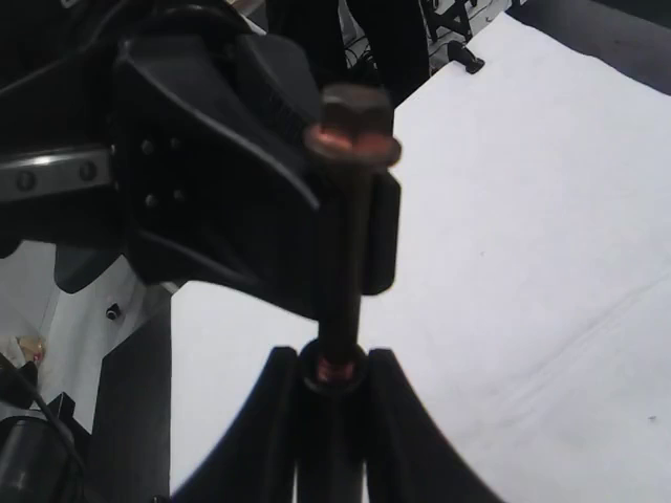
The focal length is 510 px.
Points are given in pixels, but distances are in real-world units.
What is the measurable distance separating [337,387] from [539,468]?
0.265m

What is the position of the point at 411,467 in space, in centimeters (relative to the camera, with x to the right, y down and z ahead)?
(1.1, 3.7, 8.0)

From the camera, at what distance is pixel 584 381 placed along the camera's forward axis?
32.9 cm

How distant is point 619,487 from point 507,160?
0.306m

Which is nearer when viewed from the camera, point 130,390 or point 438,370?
point 438,370

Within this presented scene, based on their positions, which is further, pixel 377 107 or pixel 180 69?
pixel 180 69

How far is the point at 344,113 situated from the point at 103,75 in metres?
0.095

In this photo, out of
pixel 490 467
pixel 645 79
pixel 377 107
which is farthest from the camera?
pixel 645 79

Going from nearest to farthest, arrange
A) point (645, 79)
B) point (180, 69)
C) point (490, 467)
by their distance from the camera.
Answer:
point (180, 69) < point (490, 467) < point (645, 79)

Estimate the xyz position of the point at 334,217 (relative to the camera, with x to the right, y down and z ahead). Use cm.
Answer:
(-0.1, -0.2, 9.6)

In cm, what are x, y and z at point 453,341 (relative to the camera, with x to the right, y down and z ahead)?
(8.8, 8.7, 40.2)

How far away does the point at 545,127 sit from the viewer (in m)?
0.511

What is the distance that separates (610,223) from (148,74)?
1.226ft

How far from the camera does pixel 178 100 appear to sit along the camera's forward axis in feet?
0.381

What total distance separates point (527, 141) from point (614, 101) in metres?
0.082

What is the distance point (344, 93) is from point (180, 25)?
0.314ft

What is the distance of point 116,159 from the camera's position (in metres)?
0.140

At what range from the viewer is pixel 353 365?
0.336ft

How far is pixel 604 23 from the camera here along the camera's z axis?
56.5cm

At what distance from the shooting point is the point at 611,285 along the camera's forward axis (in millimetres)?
361

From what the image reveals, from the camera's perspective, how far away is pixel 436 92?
65.1 cm

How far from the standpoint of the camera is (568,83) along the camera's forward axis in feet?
1.753

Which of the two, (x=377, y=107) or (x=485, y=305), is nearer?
(x=377, y=107)
